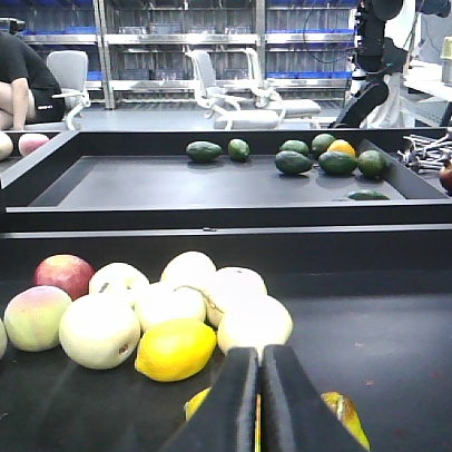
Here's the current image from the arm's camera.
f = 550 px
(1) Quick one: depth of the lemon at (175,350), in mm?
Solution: approximately 577 mm
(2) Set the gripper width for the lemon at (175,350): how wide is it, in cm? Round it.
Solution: approximately 8 cm
